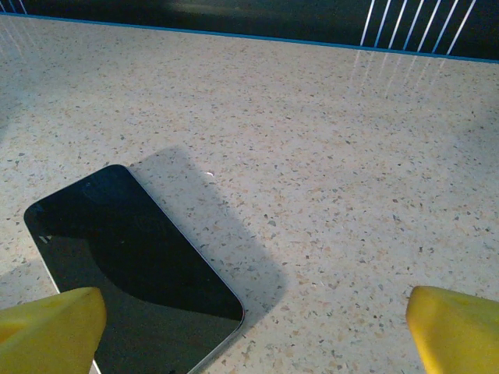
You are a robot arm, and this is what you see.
Is the phone at a distance of less than 9 inches from the tips of the gripper fingers? Return a boolean. true
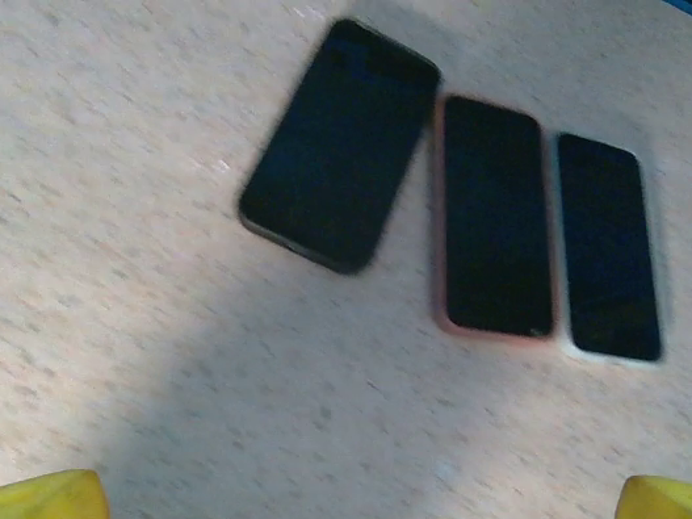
Is the phone at (318, 196) at a distance of less than 10 inches from the tips of the gripper fingers? Return a boolean. true
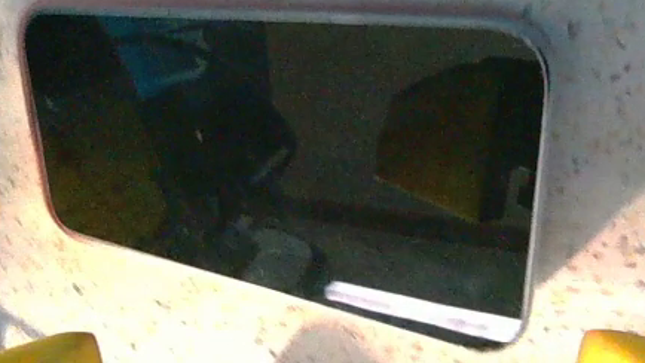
Is the phone at (339, 158) at a distance of less than 1 inch from the tips of the gripper fingers? Return a boolean. false
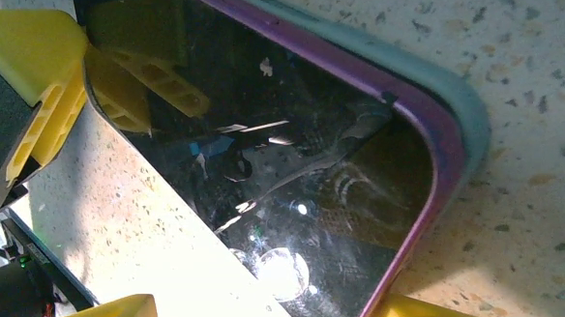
Is the phone at (312, 157) at a distance of less than 1 inch from the tips of the gripper fingers? Return a boolean. false
